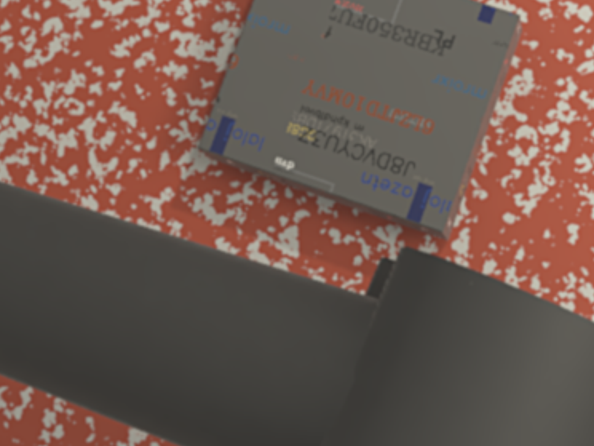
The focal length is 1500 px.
1. depth from camera for the point at [358, 133]
(A) 44.7 cm (B) 17.9 cm (C) 70.7 cm (D) 28.3 cm
C
2. Compute the norm of the vector from the box at pixel [363, 87] to the point at [454, 171].
(A) 3.1 cm (B) 1.6 cm (C) 6.0 cm (D) 0.8 cm
C
3. Where along the depth axis is the box at pixel [363, 87], counting from the camera?
(A) 36.6 cm (B) 18.9 cm (C) 70.9 cm
C
4. How far is the point at [249, 72] from where the picture was taken?
(A) 266.9 cm (B) 37.4 cm (C) 138.7 cm (D) 72.0 cm
D
5. Can you estimate how far the point at [387, 83] is from the point at [569, 293]?
(A) 13.3 cm (B) 28.0 cm
A
6. depth from camera for the point at [569, 293]
(A) 146.7 cm (B) 71.1 cm
B
7. Estimate the distance from the camera to the point at [454, 171].
(A) 34.9 cm (B) 69.6 cm
B
